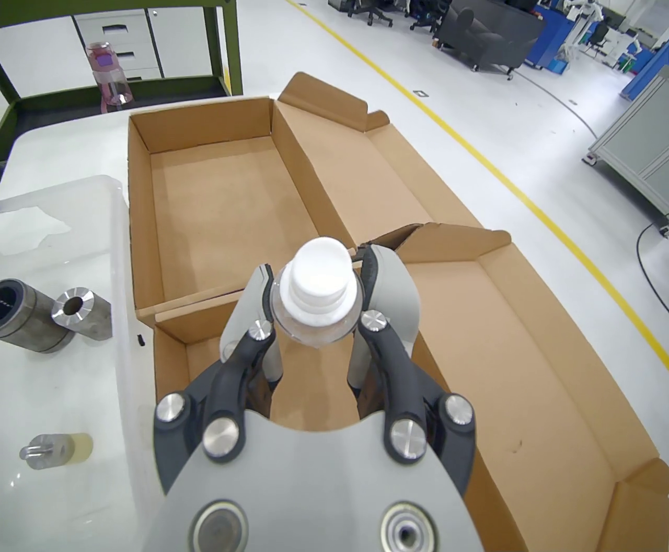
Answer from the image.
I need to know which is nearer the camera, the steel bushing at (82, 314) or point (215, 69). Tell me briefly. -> Looks like the steel bushing at (82, 314).
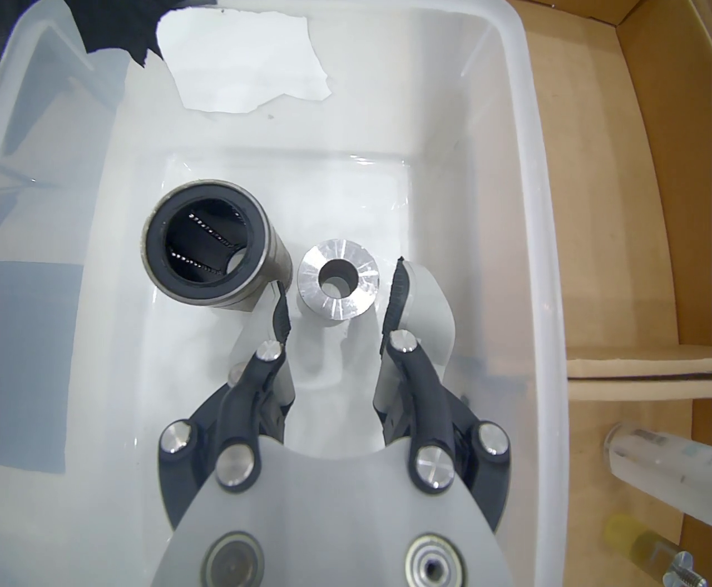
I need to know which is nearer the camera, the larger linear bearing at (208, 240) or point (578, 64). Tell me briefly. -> Looks like the larger linear bearing at (208, 240).
